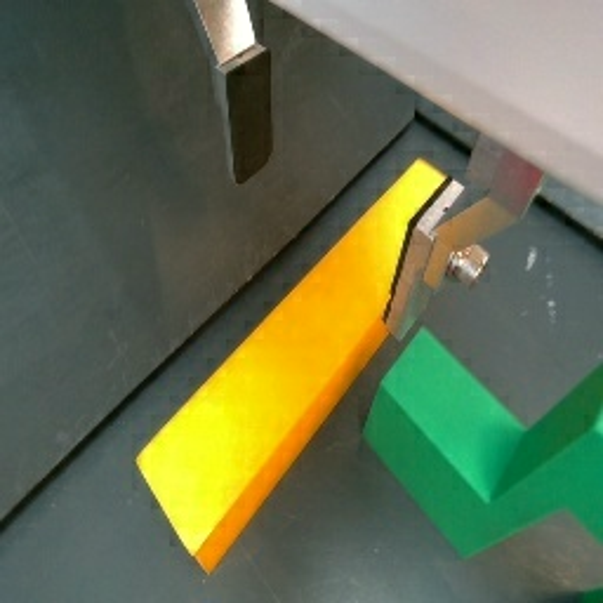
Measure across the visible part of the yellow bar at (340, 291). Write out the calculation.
Real size ≈ 19.8 cm
Endpoints: (170, 519), (433, 168)
Size in the image = √((433 - 170)² + (519 - 168)²) = 439 px
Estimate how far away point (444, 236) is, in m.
0.104
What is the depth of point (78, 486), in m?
0.171
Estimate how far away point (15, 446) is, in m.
0.158
